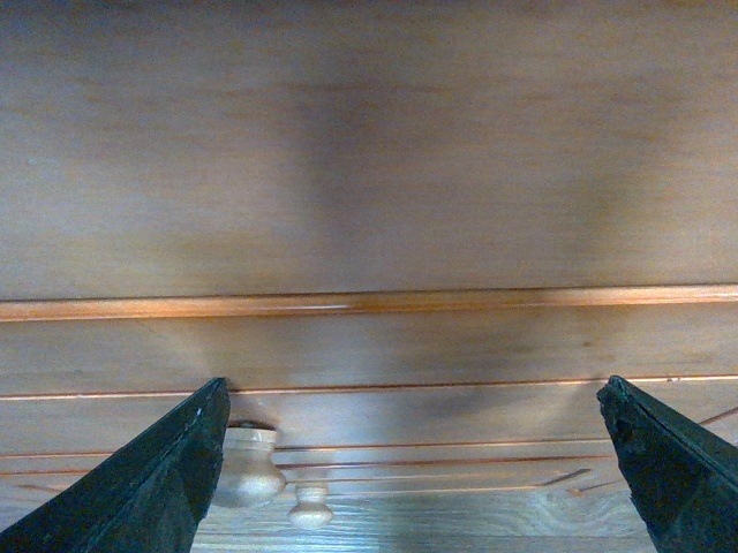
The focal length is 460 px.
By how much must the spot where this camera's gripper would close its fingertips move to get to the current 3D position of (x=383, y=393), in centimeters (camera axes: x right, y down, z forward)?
(-0.5, 0.3, 0.4)

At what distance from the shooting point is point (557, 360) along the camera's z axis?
0.092 m

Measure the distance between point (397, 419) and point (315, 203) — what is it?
0.080 meters

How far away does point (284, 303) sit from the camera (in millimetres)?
71

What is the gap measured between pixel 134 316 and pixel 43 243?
0.060 feet

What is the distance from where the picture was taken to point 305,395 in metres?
0.105

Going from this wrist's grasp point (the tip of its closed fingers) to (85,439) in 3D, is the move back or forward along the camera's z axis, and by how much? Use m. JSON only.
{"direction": "forward", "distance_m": 0.028}

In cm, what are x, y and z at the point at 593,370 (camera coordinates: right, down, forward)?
(4.8, 1.9, 9.7)

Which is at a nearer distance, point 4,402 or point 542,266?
point 542,266

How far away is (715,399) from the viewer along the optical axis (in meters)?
0.114

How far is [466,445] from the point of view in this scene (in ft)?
0.465

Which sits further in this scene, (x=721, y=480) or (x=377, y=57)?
(x=721, y=480)

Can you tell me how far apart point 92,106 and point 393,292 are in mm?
44

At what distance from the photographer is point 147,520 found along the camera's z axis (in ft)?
0.234

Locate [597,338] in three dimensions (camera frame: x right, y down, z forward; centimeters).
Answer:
(4.3, 1.1, 8.5)

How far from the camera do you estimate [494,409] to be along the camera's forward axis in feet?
0.376

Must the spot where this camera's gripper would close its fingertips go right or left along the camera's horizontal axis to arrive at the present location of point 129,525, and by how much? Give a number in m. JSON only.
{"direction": "left", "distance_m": 0.043}

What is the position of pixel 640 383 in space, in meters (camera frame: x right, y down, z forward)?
(0.062, 0.023, 0.104)

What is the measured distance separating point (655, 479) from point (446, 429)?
2.16 inches

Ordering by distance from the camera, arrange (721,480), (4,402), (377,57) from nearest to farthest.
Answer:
(377,57)
(721,480)
(4,402)

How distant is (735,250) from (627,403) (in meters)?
0.034

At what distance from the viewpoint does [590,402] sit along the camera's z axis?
4.44 inches

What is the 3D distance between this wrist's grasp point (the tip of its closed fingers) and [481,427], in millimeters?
40

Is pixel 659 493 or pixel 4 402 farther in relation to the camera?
pixel 4 402

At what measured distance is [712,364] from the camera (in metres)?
0.097

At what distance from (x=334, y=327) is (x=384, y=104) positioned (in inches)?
1.51

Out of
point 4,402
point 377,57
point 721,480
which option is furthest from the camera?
point 4,402
